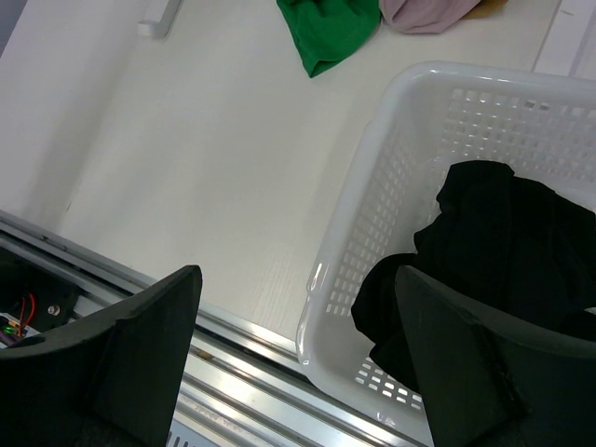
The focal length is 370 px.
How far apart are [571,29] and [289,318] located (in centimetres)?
39.3

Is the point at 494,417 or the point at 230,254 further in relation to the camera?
the point at 230,254

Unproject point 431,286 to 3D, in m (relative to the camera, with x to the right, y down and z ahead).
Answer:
(0.041, 0.019, 0.116)

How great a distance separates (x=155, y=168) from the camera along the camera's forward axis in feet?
1.547

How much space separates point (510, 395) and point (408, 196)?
30.1 centimetres

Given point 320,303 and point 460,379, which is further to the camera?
point 320,303

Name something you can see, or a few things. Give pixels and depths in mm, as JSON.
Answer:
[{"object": "black garment", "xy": [507, 247], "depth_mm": 233}, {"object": "white basket", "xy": [372, 186], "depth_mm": 292}]

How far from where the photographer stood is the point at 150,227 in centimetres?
45.5

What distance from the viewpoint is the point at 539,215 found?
285mm

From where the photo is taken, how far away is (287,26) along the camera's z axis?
45.7cm

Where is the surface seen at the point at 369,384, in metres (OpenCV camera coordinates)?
(0.049, 0.114, 0.265)

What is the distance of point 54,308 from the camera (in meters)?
0.456

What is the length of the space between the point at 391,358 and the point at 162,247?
0.996 ft

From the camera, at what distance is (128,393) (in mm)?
89

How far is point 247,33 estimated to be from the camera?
47.3cm

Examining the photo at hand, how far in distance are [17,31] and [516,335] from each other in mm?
833

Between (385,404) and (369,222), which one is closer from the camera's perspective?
(385,404)

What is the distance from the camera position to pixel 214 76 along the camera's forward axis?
0.474 m
